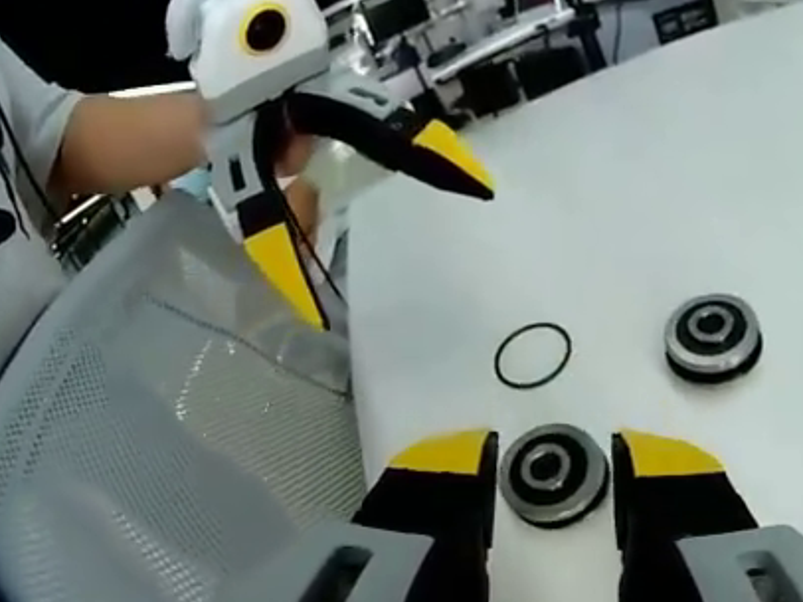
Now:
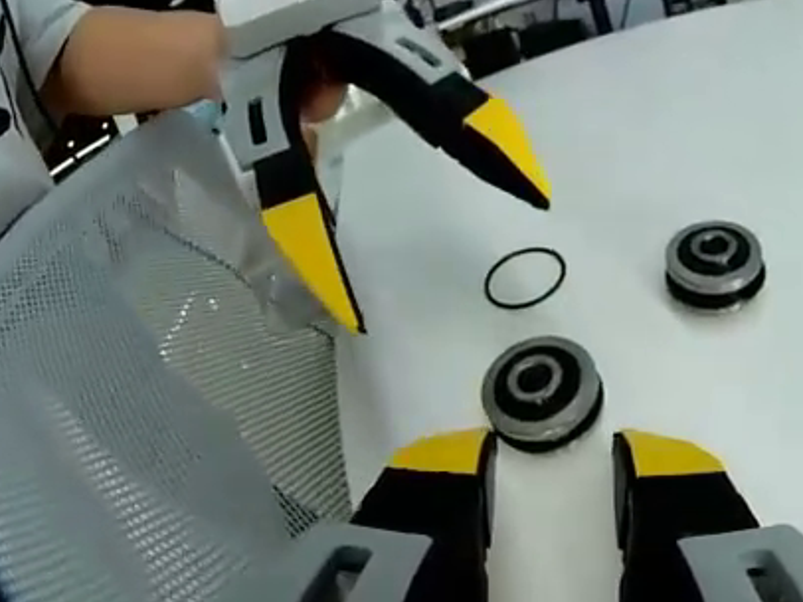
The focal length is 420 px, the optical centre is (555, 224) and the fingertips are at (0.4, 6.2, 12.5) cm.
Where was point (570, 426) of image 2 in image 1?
[579, 508]
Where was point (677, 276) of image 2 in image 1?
[676, 357]
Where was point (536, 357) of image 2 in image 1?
[547, 446]
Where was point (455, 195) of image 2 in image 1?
[460, 261]
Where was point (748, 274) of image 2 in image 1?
[745, 348]
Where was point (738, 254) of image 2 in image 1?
[735, 331]
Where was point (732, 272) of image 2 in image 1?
[730, 349]
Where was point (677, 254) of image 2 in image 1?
[676, 333]
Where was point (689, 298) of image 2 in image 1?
[689, 375]
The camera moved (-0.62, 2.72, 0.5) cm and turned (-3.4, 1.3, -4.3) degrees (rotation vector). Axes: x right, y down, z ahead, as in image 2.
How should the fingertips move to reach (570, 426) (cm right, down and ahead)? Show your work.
Same point in image 1: (579, 508)
Lens distortion: too large to triangulate
Estimated depth ≈ 12.2 cm
Right of the camera ≈ 0.5 cm
Down from the camera ≈ 6.4 cm
From the fingertips = (right, down, depth) − fingertips = (0.5, 6.4, 12.2) − (0.4, 6.2, 12.5) = (0.1, 0.2, -0.3) cm
If I closed now, would that point be between the fingertips? yes
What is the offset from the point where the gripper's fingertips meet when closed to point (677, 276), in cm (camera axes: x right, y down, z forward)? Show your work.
Same point in image 1: (676, 357)
Lens distortion: too large to triangulate
Estimated depth ≈ 16.2 cm
Right of the camera ≈ 4.9 cm
Down from the camera ≈ 2.1 cm
From the fingertips = (right, down, depth) − fingertips = (4.9, 2.1, 16.2) − (0.4, 6.2, 12.5) = (4.5, -4.1, 3.7) cm
If I closed now, would that point be between the fingertips? no
